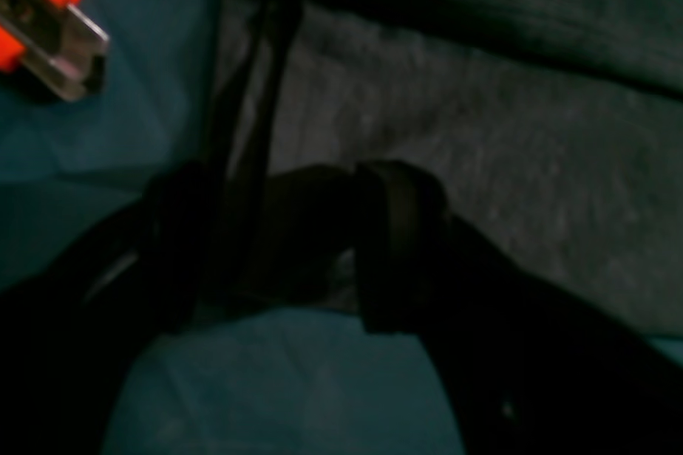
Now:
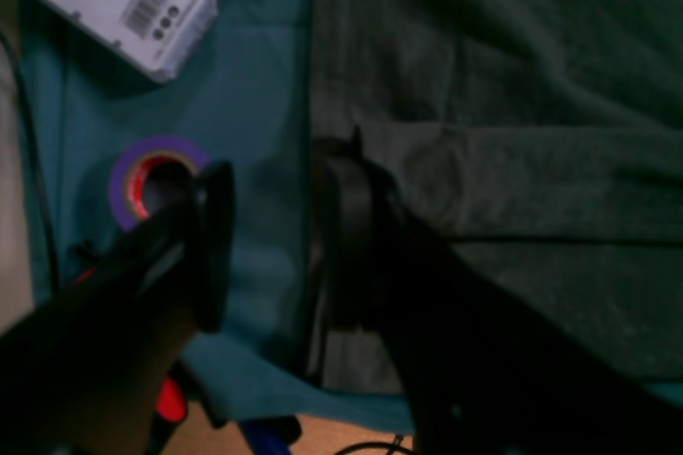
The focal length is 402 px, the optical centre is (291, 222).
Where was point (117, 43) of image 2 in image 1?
out of view
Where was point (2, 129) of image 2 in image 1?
out of view
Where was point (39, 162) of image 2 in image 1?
out of view
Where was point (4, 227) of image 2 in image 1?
out of view
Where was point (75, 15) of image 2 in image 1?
out of view
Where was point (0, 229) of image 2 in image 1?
out of view
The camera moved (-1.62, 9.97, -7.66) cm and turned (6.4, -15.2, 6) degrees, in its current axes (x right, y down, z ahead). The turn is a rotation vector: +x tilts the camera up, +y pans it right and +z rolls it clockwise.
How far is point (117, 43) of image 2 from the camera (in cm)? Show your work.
In image 1: out of view, so can't triangulate
Depth by eye ≈ 18.4 cm
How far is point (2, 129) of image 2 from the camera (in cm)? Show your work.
In image 1: out of view, so can't triangulate
Depth by eye ≈ 20.9 cm
